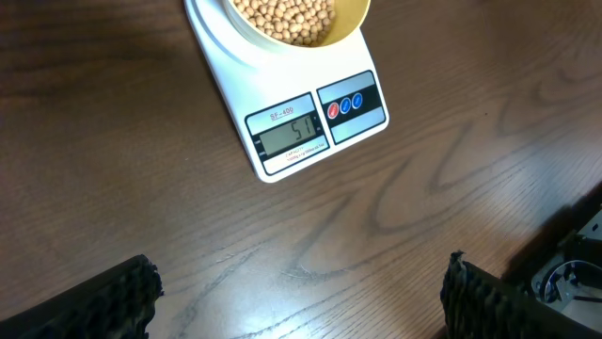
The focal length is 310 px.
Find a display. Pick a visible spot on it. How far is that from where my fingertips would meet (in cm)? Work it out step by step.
Where the fingertips would meet: pixel (301, 278), depth: about 9.5 cm
Display: pixel (297, 130), depth: about 27.6 cm
Ahead = object depth - fingertip depth = 27.6 - 9.5 = 18.1 cm
Right of the fingertips: about -0.5 cm
Down from the fingertips: about -6.9 cm
Straight-line distance = sqrt(ahead^2 + right^2 + down^2) = sqrt(18.1^2 + (-0.5)^2 + (-6.9)^2) = 19.4 cm
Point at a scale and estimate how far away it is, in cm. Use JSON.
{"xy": [304, 99], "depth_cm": 27.6}
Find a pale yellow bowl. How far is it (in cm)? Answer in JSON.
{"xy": [354, 19], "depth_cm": 24.2}
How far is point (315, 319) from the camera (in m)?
0.292
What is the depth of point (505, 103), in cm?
41.2
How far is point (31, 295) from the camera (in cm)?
21.3
